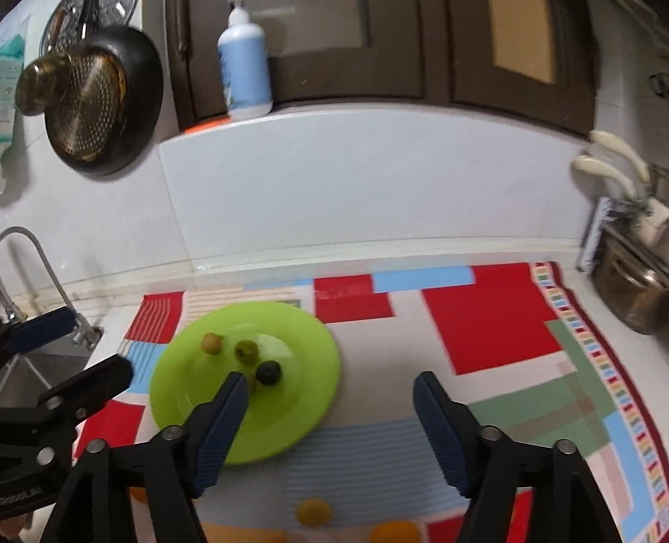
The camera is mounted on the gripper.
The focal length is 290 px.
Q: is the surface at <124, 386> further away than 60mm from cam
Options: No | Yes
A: Yes
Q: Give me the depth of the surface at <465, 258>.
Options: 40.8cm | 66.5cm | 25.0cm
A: 40.8cm
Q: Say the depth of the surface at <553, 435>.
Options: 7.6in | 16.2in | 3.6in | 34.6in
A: 7.6in
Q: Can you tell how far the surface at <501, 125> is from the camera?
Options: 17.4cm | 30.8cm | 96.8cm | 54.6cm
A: 30.8cm
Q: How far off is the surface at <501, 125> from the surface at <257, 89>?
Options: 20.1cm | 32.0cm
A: 32.0cm
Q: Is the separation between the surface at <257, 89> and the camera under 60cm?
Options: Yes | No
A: Yes
